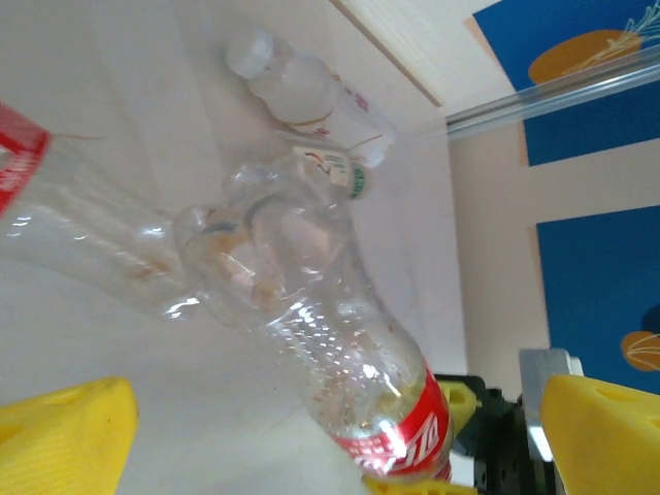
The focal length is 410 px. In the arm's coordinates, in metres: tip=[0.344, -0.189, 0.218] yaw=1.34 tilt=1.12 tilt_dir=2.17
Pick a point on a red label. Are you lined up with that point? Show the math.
Red label: at (14, 157)
Where the gripper would land if lowered straight down: (21, 380)
Offset right in the picture ≈ -0.038 m
Offset up in the picture ≈ 0.092 m
Picture right, in the arm's axes = (cos(yaw), sin(yaw)) = (cos(1.34), sin(1.34)) = (0.229, 0.973)
Picture up, in the arm's axes = (-sin(yaw), cos(yaw)) = (-0.973, 0.229)
Move = offset right * picture right + offset up * picture up = -0.038 * (0.229, 0.973) + 0.092 * (-0.973, 0.229) = (-0.098, -0.016) m
Goal = tip + move = (0.344, -0.189) + (-0.098, -0.016) = (0.246, -0.205) m
Length of the move = sqrt((-0.098)^2 + (-0.016)^2) = 0.099 m
Lined up (within 0.02 m)? 0.099 >= 0.02, so no
